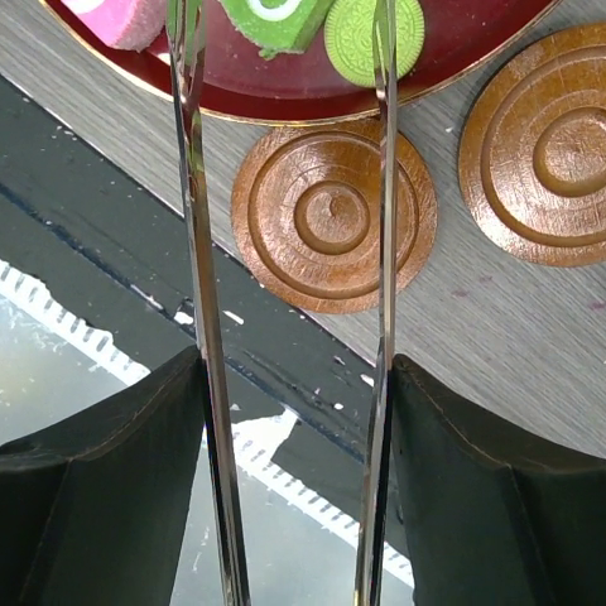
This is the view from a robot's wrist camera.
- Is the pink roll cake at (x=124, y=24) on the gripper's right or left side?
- left
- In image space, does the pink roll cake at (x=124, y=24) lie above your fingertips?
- yep
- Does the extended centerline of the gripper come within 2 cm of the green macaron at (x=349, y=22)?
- nope
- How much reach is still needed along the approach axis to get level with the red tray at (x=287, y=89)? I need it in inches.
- 6.1 in
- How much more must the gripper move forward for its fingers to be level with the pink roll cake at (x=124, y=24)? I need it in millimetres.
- 146 mm
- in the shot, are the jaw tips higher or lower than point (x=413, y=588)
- higher
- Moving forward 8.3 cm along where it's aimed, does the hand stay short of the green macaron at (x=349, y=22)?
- yep
